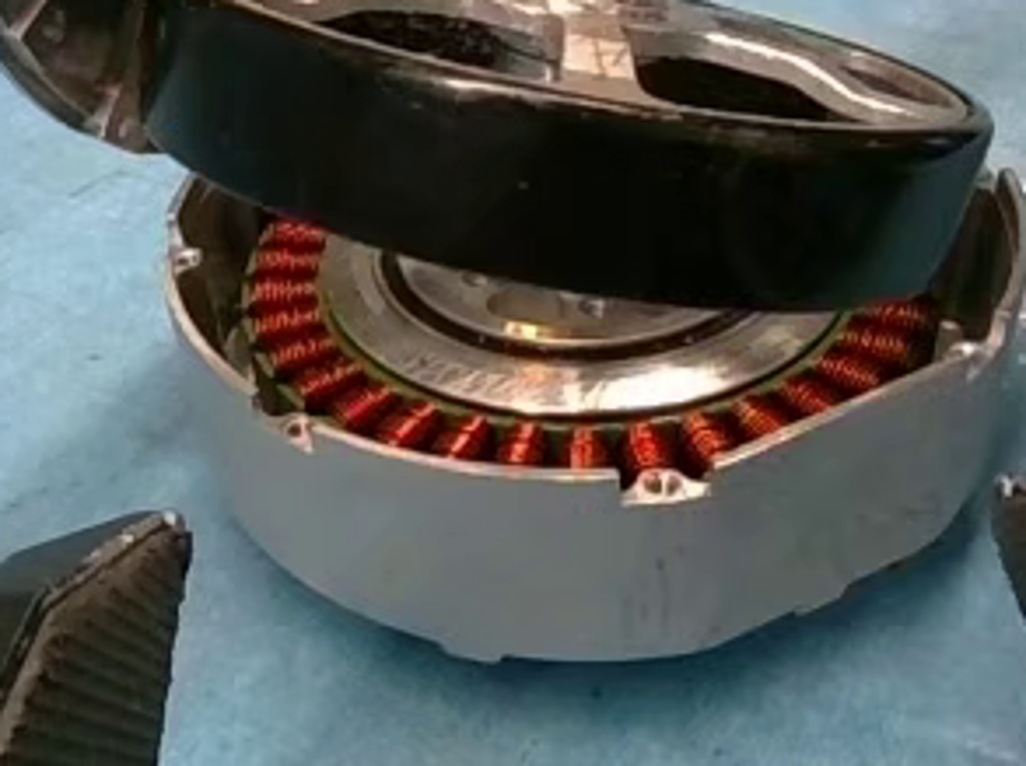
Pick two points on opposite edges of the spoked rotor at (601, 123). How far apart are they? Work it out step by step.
Real size: about 7.3 cm
Edges: (145, 45), (970, 187)
Size in pixels = sqrt((970 - 145)^2 + (187 - 45)^2) = 837 px
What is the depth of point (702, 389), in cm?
13.2
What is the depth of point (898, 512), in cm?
12.9
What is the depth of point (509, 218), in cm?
10.6
